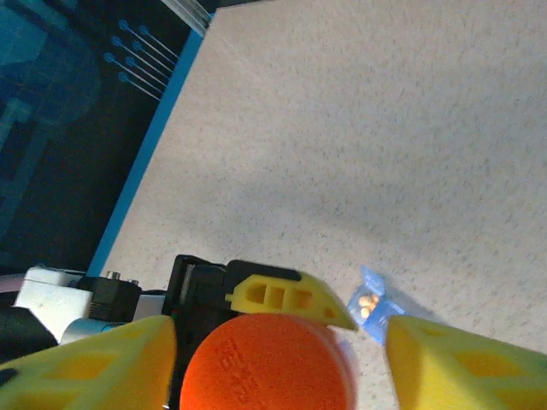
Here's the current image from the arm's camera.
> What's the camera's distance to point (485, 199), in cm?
33.9 cm.
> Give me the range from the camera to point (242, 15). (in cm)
67.3 cm.
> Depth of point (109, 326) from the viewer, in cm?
12.1 cm.
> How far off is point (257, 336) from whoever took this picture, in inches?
3.8 in.
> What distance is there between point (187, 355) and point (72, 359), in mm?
111 mm.
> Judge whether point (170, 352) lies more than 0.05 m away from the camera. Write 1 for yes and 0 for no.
1
